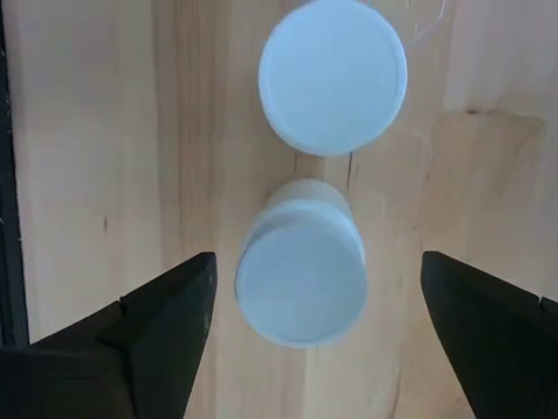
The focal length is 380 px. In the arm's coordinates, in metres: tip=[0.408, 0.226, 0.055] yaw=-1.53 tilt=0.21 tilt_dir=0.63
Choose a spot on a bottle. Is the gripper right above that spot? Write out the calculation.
Bottle: pixel (301, 276)
Spot straight below the gripper: (328, 272)
Gap right in the image: about -0.006 m
Gap up in the image: about 0.002 m
Image right, in the arm's axes = (cos(yaw), sin(yaw)) = (cos(-1.53), sin(-1.53)) = (0.041, -0.999)
Image up, in the arm's axes = (-sin(yaw), cos(yaw)) = (0.999, 0.041)
Move = gap right * image right + gap up * image up = -0.006 * (0.041, -0.999) + 0.002 * (0.999, 0.041) = (0.002, 0.006) m
New position = tip + move = (0.408, 0.226) + (0.002, 0.006) = (0.410, 0.232) m
Length of the move = sqrt(0.002^2 + 0.006^2) = 0.006 m
Lined up (within 0.02 m)? 0.006 < 0.02, so yes
